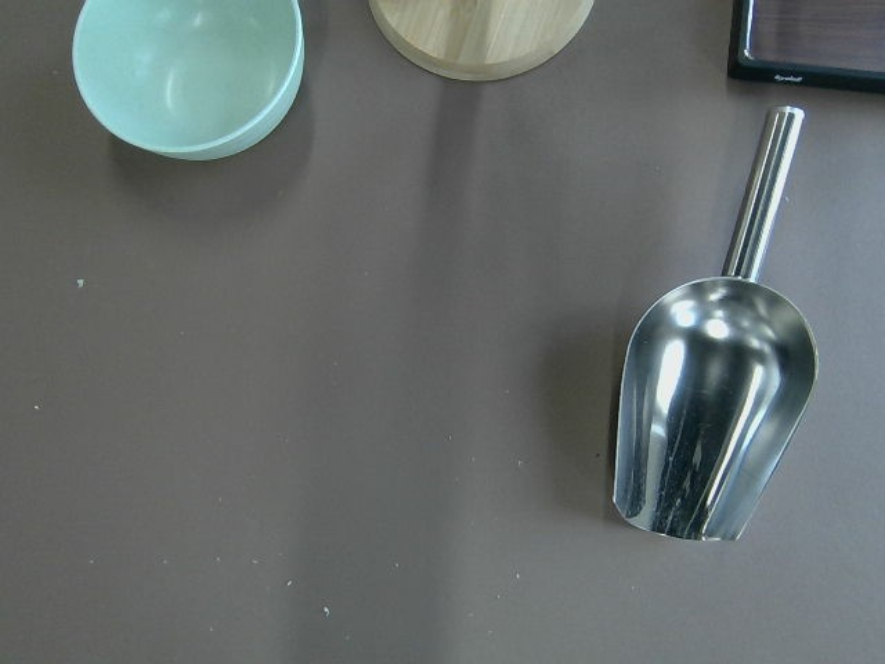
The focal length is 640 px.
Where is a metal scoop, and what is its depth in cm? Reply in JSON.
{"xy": [721, 367], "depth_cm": 35.2}
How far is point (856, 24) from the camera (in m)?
0.39
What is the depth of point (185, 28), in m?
0.41
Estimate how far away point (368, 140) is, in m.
0.41
